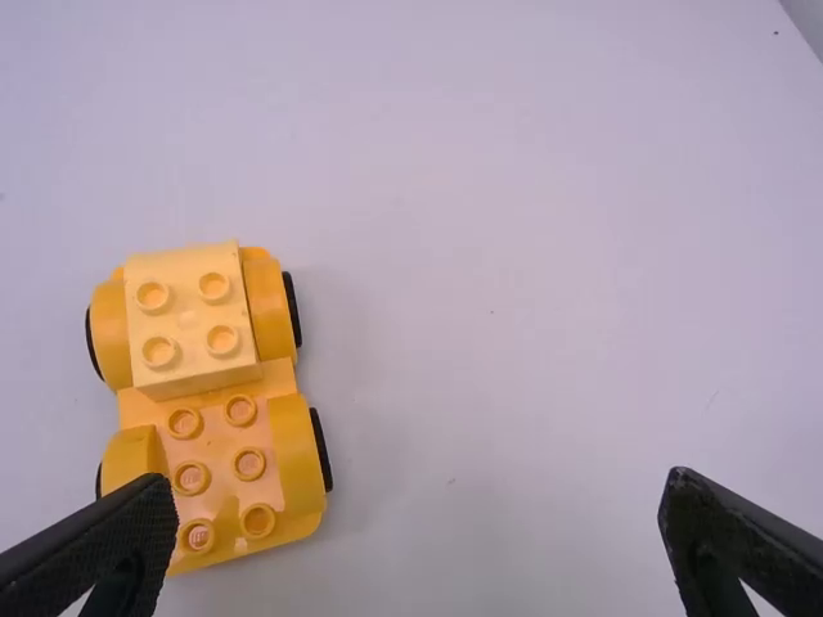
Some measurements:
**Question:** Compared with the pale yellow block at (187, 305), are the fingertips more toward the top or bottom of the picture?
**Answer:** The fingertips are nearer the bottom of the picture than the pale yellow block at (187, 305).

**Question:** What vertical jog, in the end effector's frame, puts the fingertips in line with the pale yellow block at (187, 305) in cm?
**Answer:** That's 1.4 cm up, gripper frame.

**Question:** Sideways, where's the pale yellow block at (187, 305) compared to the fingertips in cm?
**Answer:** Estimate: 6.3 cm to the left.

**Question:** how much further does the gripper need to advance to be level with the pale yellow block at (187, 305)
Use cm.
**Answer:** The pale yellow block at (187, 305): 5.5 cm.

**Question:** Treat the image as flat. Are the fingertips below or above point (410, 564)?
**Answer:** In the image, the fingertips are above point (410, 564).

